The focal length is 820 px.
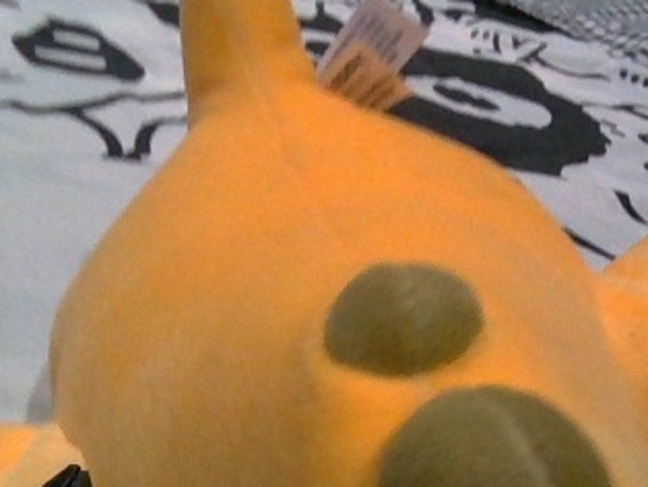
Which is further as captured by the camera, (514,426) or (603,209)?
(603,209)

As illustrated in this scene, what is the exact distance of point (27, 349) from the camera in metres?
0.29

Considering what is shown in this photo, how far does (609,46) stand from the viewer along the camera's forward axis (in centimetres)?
100.8

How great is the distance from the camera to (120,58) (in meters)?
0.60

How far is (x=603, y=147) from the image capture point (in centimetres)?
64.3

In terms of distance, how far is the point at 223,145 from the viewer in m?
0.19

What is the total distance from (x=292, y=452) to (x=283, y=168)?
8.8cm

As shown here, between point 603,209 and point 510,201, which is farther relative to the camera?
point 603,209

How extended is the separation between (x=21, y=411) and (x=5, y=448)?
92mm

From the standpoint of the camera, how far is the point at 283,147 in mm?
178

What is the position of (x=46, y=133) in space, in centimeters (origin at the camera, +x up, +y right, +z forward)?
(5.9, -14.9, 45.5)

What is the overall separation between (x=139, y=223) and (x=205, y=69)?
5.3cm

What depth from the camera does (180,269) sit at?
0.15 metres

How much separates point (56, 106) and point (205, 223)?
364 mm

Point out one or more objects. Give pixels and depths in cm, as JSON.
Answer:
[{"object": "plush toy", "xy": [399, 430], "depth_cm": 7.9}]

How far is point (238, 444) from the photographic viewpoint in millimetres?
101

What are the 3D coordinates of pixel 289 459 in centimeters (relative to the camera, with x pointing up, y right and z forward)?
(-2.4, -0.4, 8.9)

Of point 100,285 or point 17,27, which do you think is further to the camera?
point 17,27
